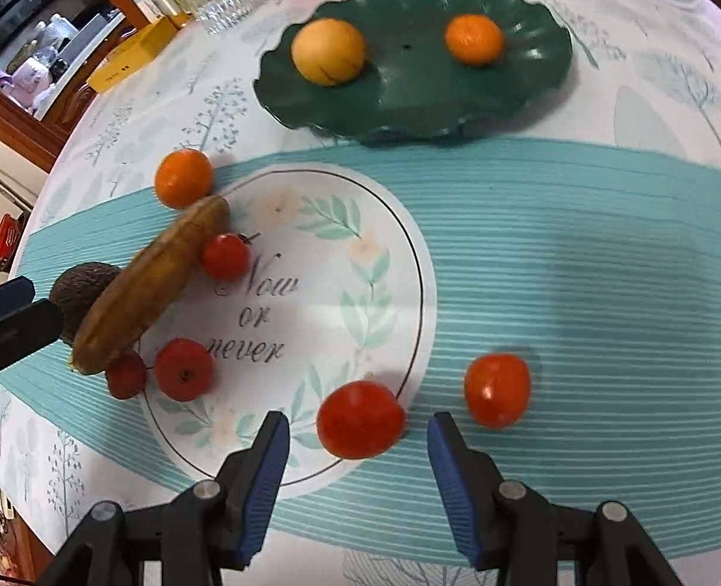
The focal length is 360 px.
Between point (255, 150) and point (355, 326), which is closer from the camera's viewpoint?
point (355, 326)

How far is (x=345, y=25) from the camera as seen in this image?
0.678 ft

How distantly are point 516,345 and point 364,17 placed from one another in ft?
1.03

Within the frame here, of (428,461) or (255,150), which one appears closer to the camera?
(428,461)

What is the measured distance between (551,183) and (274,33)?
13.59 inches

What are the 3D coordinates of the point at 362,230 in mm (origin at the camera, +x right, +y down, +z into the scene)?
(1, -34, 195)

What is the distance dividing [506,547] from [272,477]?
0.07m

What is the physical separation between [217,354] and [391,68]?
0.23 metres

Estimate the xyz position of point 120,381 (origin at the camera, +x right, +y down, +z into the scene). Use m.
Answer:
(-0.149, 0.052, 0.183)

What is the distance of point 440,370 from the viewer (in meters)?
0.16

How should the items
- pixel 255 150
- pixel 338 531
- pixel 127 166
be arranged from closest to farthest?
pixel 338 531, pixel 255 150, pixel 127 166

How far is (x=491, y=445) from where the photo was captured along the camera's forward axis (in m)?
0.14

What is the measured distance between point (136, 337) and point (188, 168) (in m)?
0.12

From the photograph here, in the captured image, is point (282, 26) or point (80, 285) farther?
point (282, 26)

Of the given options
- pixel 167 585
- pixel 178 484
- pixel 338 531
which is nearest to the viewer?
pixel 167 585

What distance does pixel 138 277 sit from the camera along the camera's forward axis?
0.549 ft

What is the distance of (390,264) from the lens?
0.599ft

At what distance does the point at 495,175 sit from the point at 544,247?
0.164ft

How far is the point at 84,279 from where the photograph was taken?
191 millimetres

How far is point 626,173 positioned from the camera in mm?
161

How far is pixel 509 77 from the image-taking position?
194 millimetres

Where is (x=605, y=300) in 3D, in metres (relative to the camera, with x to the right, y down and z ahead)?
(0.117, 0.001, 0.144)

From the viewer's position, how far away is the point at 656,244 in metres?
0.14
